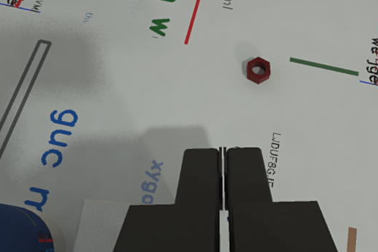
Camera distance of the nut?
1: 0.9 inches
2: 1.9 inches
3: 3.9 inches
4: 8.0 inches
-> 4: 8.0 inches
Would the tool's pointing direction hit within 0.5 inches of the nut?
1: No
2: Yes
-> 1: No
